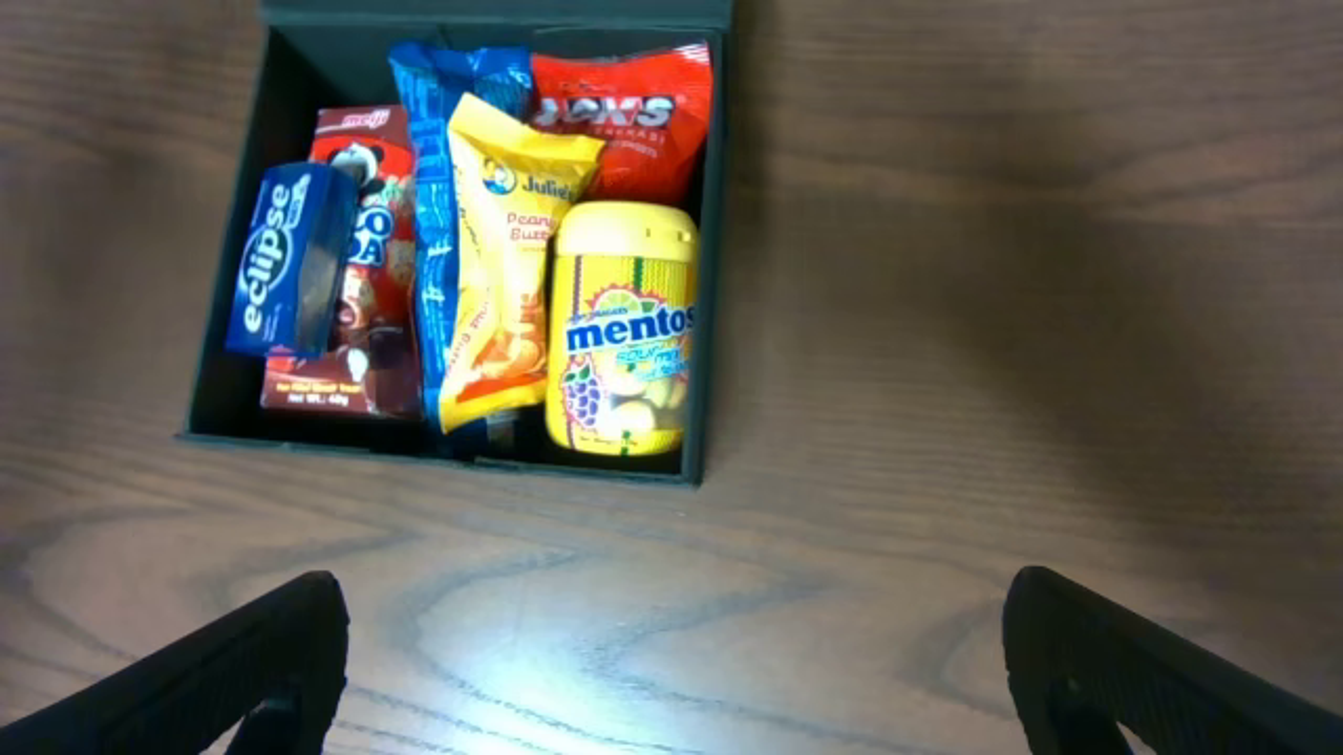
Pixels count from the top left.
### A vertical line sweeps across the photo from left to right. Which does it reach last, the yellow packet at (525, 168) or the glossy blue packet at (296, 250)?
the yellow packet

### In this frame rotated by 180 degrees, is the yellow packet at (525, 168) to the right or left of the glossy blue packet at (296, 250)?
left

